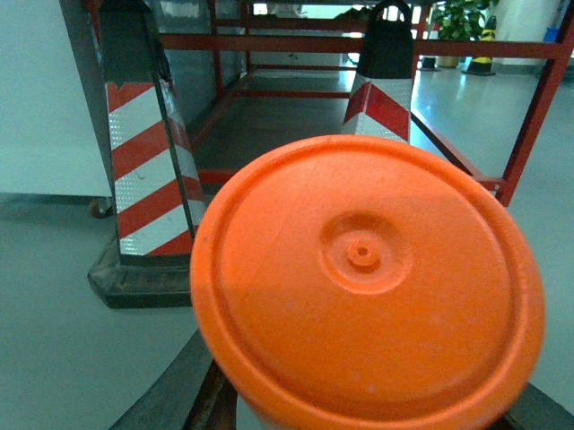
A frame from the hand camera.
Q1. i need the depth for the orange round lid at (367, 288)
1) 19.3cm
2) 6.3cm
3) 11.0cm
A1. 2

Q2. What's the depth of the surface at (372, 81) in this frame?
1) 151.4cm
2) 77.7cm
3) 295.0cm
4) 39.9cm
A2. 2

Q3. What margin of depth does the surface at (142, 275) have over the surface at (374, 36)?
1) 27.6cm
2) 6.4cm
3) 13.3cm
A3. 3

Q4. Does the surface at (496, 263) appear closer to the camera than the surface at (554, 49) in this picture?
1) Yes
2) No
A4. 1

